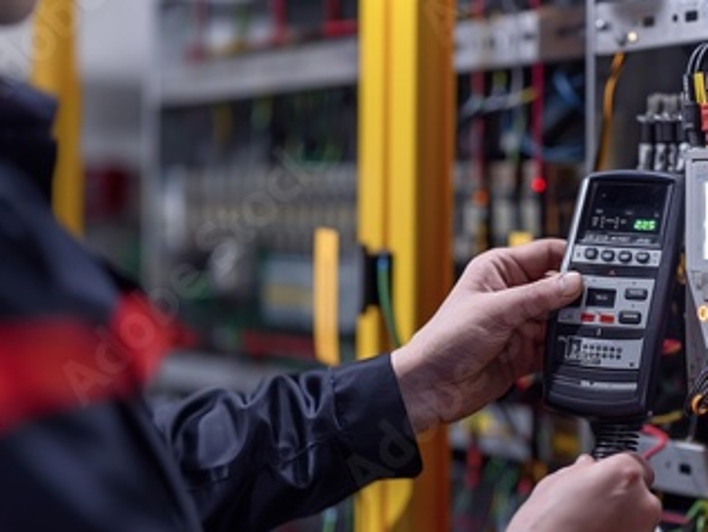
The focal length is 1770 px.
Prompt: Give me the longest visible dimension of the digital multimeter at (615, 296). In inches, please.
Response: It measures roughly 7.3 inches.

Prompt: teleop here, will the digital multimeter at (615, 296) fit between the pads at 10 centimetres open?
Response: Yep

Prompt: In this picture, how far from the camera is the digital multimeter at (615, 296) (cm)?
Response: Approximately 129.5 centimetres.

